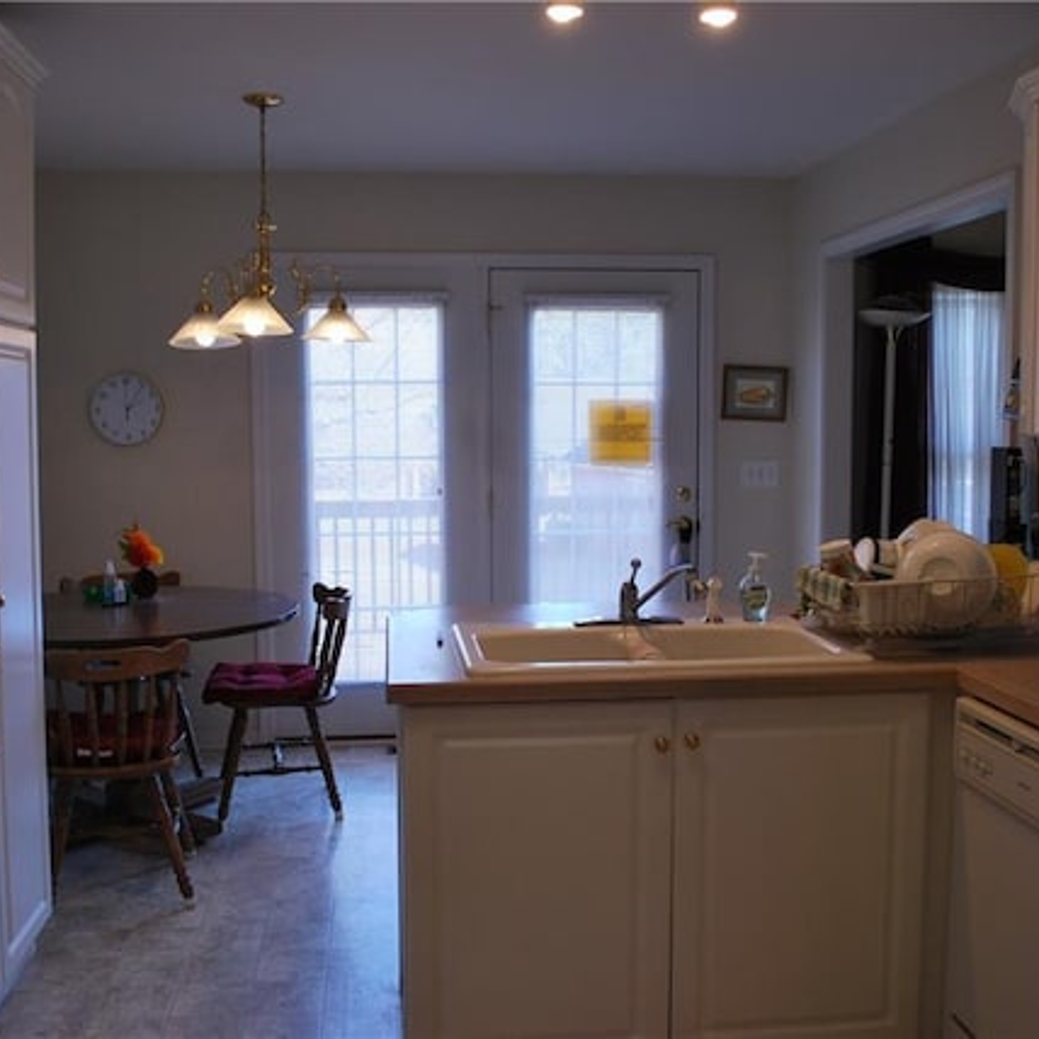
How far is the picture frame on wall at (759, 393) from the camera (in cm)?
493.0
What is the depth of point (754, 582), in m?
2.783
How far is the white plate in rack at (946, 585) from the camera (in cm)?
246.1
